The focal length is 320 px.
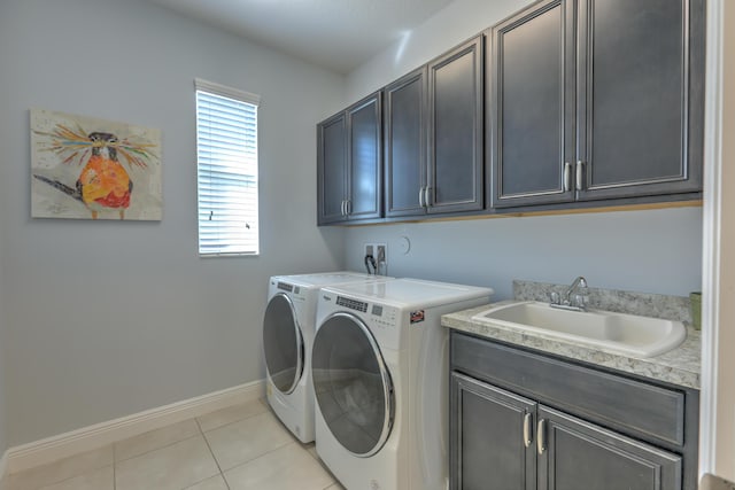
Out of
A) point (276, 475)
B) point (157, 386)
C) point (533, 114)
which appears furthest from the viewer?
point (157, 386)

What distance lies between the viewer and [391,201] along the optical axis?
2047 mm

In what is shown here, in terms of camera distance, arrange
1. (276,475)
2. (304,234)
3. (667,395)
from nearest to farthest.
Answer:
(667,395), (276,475), (304,234)

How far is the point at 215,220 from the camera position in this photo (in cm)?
233

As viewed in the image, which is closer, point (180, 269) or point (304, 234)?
point (180, 269)

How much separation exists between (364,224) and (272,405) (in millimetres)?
1439

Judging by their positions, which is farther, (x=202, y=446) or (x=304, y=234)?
(x=304, y=234)

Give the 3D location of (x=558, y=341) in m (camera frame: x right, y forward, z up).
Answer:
(0.62, 1.05, -0.31)

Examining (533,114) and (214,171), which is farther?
(214,171)

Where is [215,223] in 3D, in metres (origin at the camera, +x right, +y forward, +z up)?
(-1.09, 2.33, 0.16)

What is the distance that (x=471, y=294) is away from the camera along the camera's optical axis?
1.60 metres

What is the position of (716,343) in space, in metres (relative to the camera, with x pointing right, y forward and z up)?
(0.63, 0.59, -0.18)

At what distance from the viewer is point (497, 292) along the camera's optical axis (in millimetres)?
1860

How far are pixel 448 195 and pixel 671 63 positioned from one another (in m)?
0.92

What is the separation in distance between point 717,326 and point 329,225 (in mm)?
2397

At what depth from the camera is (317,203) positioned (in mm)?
2797

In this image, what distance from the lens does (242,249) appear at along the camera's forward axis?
2447 millimetres

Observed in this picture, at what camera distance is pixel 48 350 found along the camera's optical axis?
1.79 m

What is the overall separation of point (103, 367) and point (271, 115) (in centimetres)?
204

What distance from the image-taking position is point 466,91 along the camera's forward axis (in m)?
1.60

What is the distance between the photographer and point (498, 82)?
57.6 inches

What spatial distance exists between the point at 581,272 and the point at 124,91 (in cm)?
274

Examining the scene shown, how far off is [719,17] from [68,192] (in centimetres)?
260
